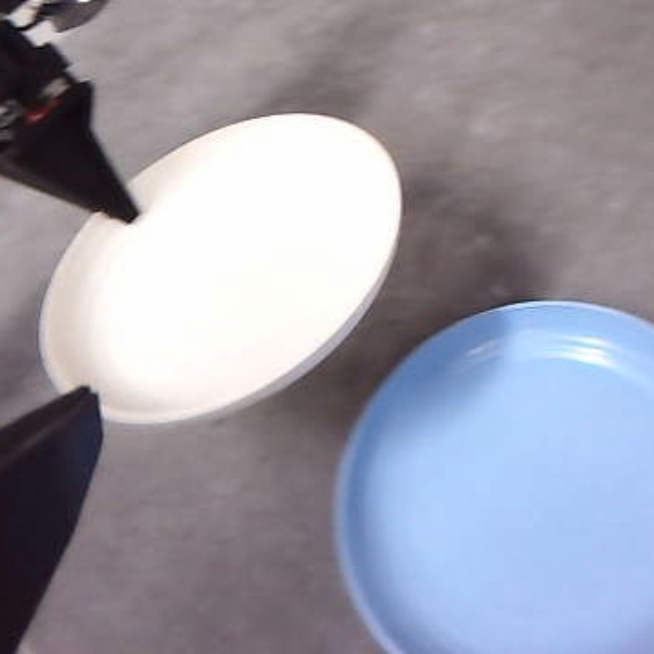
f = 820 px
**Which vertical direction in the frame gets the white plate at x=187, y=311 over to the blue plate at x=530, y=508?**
down

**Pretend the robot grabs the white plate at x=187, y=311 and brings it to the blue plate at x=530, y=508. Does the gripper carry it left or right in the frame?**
right

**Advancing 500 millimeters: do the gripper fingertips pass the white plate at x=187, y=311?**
yep

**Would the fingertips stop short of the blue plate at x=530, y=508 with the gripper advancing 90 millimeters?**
yep

